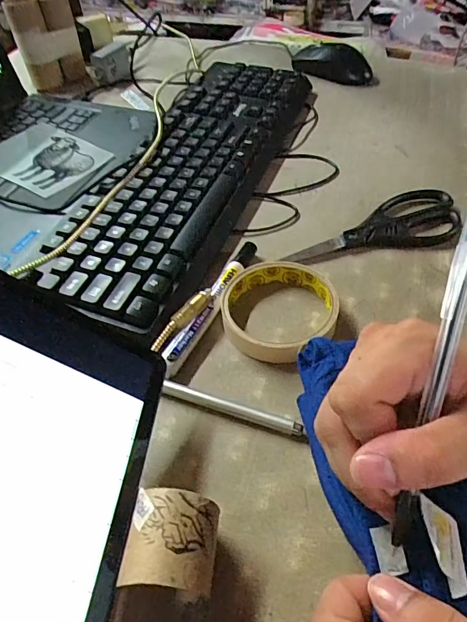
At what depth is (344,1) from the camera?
2.35m

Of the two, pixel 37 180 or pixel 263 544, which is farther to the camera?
pixel 37 180

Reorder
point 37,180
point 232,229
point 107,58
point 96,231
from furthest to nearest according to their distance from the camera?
point 107,58 → point 37,180 → point 232,229 → point 96,231

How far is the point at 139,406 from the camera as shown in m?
0.23

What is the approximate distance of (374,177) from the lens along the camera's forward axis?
1.454 ft

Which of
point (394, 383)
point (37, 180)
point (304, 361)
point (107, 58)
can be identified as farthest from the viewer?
point (107, 58)

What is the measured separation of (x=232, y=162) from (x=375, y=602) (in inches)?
14.72

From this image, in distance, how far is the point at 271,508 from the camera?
9.24 inches

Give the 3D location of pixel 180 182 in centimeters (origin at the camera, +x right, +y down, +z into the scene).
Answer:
(-5.0, -12.1, 40.2)

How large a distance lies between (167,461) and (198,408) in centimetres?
3.8

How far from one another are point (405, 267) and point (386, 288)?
0.03 m

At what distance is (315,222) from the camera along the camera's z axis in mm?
403

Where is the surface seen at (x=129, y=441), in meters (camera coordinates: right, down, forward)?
(-0.054, 0.067, 0.220)

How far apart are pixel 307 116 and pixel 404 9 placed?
1933 millimetres

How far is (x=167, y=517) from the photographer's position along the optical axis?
192 millimetres

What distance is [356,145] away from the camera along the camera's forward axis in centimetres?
49.3

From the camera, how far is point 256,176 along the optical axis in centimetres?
43.9

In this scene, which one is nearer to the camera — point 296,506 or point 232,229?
point 296,506

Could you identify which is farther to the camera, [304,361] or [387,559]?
[304,361]

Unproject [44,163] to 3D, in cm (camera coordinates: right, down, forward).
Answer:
(-20.8, -16.2, 47.0)

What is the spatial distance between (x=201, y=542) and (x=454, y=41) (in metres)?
2.33

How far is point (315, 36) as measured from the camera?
1004 millimetres

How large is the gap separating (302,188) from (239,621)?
36.7 centimetres
